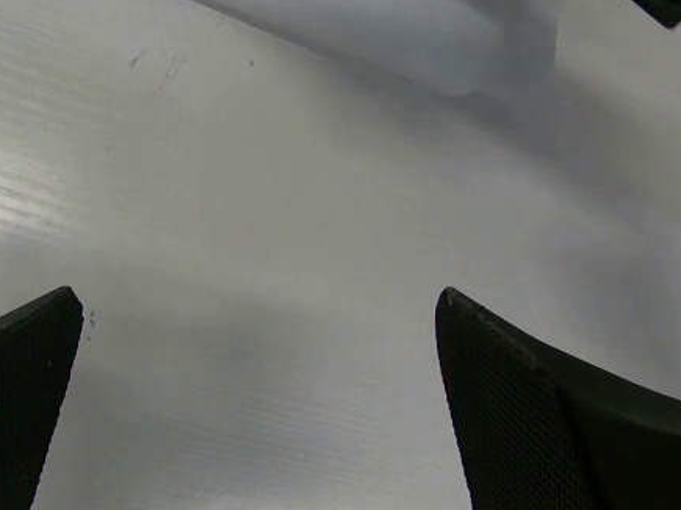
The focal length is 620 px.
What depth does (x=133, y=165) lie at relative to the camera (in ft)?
0.762

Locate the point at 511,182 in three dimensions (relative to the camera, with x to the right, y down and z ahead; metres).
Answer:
(0.089, -0.039, 0.332)

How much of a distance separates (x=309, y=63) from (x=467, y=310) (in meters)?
0.177

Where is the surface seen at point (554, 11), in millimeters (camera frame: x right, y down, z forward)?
(115, -131, 336)

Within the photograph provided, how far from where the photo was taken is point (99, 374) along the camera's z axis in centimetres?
22.7

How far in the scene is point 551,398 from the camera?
0.289ft

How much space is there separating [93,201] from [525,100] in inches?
8.95

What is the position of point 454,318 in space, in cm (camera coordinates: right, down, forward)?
(2.4, 1.3, 13.3)

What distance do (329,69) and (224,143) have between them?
6.3 cm

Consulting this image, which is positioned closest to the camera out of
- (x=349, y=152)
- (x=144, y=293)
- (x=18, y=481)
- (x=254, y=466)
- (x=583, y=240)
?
(x=18, y=481)

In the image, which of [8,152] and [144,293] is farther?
[144,293]

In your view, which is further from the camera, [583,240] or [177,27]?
[583,240]

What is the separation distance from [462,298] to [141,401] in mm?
150

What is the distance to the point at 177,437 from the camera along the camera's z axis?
0.242 m

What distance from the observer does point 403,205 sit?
0.974 feet

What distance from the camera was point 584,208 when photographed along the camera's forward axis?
0.360 meters

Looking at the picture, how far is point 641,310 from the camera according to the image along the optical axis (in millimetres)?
384

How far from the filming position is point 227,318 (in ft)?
0.828

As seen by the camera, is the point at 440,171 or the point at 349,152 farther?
the point at 440,171

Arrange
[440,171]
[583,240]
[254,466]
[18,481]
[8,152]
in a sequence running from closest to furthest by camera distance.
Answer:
[18,481]
[8,152]
[254,466]
[440,171]
[583,240]

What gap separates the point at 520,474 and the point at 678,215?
360mm

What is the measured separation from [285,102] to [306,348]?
0.353 ft

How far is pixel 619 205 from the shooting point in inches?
14.76
